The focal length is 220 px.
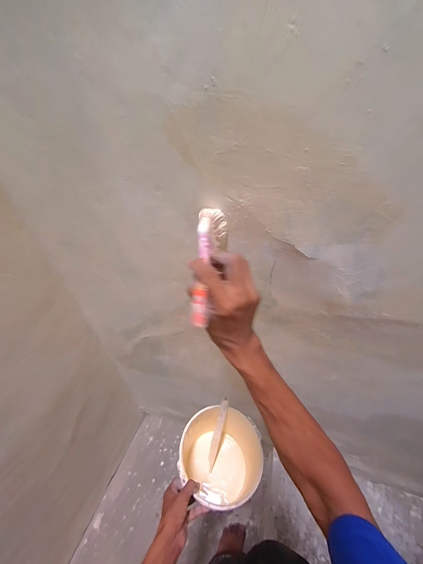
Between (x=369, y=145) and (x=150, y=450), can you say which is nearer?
(x=369, y=145)

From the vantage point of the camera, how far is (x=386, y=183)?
0.263 metres

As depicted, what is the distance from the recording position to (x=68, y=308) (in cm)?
68.3

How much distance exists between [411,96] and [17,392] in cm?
95.2

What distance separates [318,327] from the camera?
0.467 m

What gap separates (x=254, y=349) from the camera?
290 millimetres

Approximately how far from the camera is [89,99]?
0.315 metres

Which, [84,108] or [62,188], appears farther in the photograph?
[62,188]

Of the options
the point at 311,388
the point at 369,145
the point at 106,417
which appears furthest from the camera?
the point at 106,417

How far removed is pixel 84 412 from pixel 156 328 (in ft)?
1.762

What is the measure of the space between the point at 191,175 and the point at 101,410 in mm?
1066

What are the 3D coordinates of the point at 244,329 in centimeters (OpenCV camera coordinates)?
(4.3, 6.2, 28.4)

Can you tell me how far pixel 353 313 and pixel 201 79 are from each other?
42.9 centimetres

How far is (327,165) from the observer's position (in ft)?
0.874

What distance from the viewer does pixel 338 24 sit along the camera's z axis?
19.9cm

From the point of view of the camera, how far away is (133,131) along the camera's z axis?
318 millimetres

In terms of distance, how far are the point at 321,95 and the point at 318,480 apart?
435 millimetres

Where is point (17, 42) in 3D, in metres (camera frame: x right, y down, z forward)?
(-0.265, -0.326, 0.296)

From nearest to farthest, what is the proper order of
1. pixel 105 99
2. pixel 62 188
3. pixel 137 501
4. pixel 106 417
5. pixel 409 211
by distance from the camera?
1. pixel 409 211
2. pixel 105 99
3. pixel 62 188
4. pixel 106 417
5. pixel 137 501

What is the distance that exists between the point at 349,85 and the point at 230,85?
123mm

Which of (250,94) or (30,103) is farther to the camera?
(30,103)

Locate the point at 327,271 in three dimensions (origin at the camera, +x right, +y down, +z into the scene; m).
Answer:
(0.191, -0.018, 0.358)

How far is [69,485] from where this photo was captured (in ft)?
2.868
